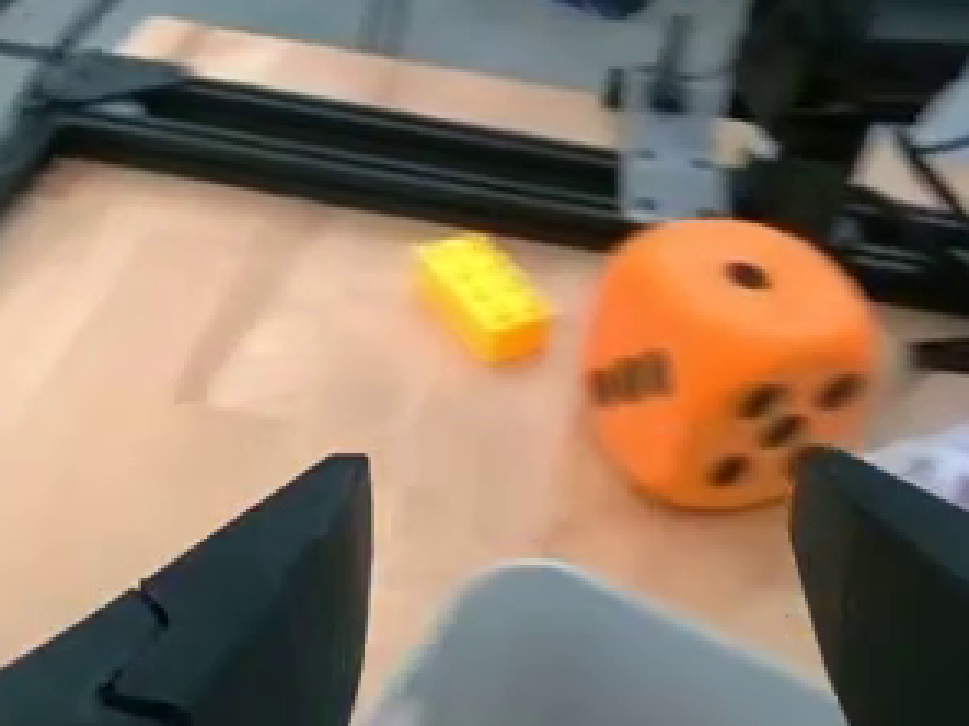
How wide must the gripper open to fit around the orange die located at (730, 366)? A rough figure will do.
11 cm
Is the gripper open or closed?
Open
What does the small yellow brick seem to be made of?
Hard plastic
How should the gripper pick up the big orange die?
Open the jaws wide, center them over the die, and squeeze gently on two opposite sides.
